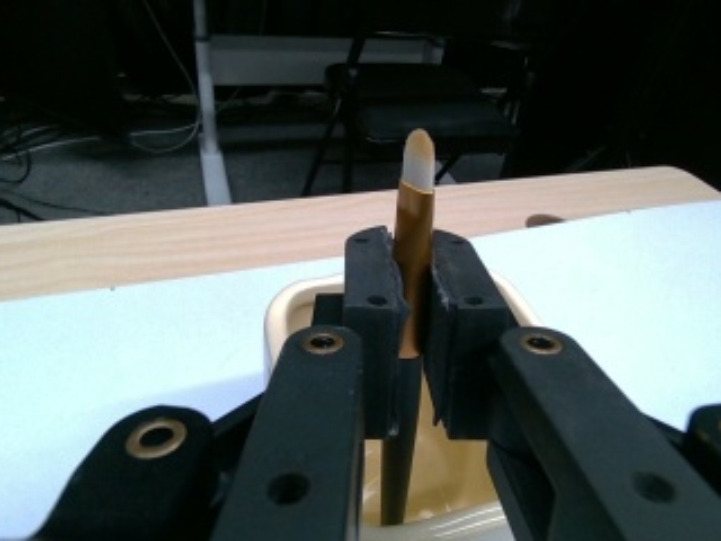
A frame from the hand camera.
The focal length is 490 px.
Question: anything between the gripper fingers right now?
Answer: a slim paintbrush, bristles up

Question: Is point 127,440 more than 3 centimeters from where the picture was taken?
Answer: Yep

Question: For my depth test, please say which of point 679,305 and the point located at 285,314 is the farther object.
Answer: Point 679,305

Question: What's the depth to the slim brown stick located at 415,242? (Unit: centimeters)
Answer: 9.9 centimeters

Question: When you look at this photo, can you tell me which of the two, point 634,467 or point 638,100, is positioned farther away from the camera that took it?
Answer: Point 638,100

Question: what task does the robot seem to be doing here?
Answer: putting a brush in a container or taking it out

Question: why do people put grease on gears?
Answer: It cuts friction and wear where the teeth rub together.

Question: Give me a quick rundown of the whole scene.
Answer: A black two-finger gripper has a slim brush upright between its fingers, over a cream container on a white surface with a wood-look edge. Behind the table there's a dark folding chair, a pale metal frame and some loose cables on the floor.

